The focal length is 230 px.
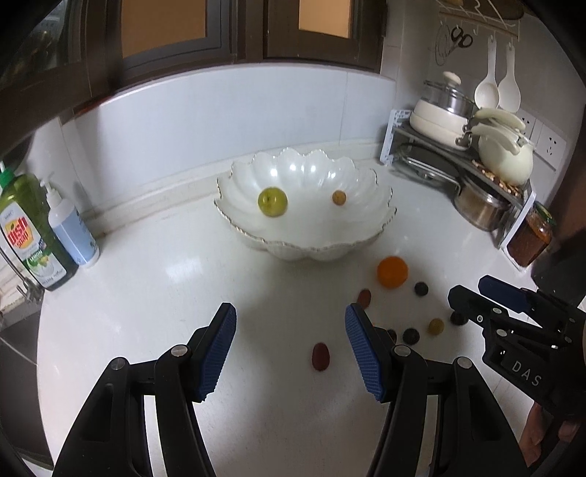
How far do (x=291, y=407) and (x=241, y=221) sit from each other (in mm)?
267

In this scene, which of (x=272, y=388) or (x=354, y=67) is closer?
(x=272, y=388)

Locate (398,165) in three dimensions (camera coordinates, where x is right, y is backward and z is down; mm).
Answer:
(319, -580, -247)

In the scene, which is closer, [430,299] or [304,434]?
[304,434]

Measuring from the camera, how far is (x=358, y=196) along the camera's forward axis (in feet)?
1.302

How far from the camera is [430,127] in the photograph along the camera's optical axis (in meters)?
0.392

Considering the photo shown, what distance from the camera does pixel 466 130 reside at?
13.63 inches

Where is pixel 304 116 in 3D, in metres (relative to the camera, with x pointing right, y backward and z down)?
(0.032, -0.433, -0.289)

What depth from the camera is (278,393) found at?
0.657ft

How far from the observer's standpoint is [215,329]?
3.49 inches

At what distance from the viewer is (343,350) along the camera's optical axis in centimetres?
23.6

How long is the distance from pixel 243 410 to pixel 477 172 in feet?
1.899

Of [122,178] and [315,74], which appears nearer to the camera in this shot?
[122,178]

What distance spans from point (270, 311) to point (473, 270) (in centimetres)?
36.9

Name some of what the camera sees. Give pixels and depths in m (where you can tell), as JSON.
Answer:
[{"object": "green fruit", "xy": [272, 202], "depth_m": 0.349}, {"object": "white scalloped bowl", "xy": [319, 253], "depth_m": 0.263}, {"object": "small tan fruit", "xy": [339, 197], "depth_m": 0.395}, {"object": "orange", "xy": [393, 272], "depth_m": 0.280}, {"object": "pump bottle", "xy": [71, 231]}]

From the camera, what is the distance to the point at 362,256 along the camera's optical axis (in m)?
0.335

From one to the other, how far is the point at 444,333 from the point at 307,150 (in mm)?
460

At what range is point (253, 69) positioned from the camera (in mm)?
310
